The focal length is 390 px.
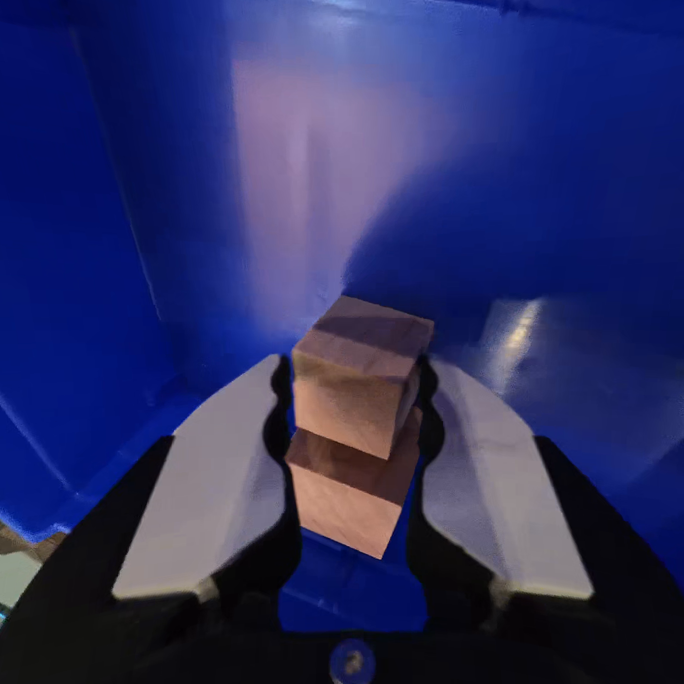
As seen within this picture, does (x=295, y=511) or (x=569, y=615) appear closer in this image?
(x=569, y=615)

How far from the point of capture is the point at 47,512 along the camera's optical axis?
0.590 feet

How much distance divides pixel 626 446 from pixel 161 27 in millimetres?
214

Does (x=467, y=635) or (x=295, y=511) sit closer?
(x=467, y=635)

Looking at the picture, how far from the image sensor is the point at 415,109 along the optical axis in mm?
117

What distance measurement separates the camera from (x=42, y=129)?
142mm

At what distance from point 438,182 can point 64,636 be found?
0.437 feet

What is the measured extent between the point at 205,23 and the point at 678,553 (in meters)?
0.256

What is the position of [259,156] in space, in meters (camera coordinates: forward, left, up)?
(0.142, 0.027, 0.060)

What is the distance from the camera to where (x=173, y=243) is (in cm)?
17.9

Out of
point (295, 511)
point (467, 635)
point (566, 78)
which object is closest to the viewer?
point (467, 635)

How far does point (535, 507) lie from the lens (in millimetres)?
69

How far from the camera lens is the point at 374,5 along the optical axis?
0.357ft

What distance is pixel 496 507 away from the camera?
0.069 metres

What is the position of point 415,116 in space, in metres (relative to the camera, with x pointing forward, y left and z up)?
(0.118, -0.021, 0.061)

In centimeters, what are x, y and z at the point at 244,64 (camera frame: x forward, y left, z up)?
(12.9, 2.8, 8.0)

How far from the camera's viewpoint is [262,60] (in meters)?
0.126

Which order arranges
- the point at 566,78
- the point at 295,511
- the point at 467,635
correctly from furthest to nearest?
the point at 566,78 → the point at 295,511 → the point at 467,635

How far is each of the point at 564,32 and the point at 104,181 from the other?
159 mm

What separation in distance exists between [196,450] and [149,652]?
0.041 meters

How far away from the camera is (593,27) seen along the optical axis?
94 millimetres
